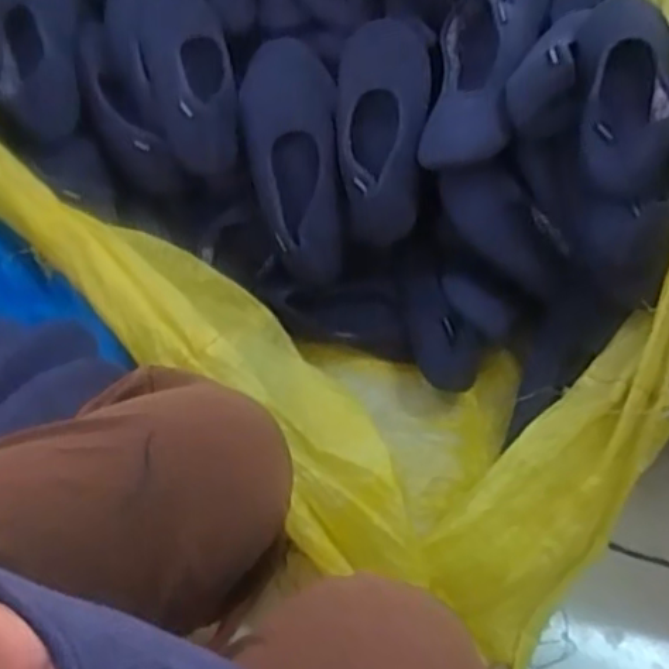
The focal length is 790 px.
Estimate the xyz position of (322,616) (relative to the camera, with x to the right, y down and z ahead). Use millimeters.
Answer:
(-5, 119, 342)

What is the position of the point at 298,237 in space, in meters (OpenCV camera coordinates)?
(-0.040, -0.108, 0.880)

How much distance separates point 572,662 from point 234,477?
548 millimetres

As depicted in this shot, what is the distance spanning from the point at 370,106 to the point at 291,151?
103 mm

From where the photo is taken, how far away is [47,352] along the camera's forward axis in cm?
60.7

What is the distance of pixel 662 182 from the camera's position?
2.652ft

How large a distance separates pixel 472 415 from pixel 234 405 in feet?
1.796

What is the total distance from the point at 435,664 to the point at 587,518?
480mm

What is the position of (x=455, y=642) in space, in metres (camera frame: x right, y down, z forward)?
(0.050, 0.128, 0.339)

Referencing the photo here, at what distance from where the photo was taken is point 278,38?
3.099 feet

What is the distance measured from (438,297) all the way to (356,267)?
0.100 meters

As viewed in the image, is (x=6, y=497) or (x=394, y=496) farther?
(x=394, y=496)

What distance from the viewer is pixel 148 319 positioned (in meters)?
0.755

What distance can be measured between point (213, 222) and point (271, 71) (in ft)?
0.631

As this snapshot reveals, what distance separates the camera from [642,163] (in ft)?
2.682

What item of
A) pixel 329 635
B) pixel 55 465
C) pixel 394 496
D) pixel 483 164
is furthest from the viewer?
pixel 483 164

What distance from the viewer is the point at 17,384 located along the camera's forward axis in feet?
1.996

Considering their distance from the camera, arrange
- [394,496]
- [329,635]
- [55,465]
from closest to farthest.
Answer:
[329,635]
[55,465]
[394,496]

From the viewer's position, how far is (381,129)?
34.85 inches

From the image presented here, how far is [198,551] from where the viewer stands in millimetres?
362

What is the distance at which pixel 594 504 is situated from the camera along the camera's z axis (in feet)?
2.487

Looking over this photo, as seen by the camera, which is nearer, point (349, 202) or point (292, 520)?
point (292, 520)

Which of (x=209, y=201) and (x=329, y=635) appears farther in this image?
(x=209, y=201)
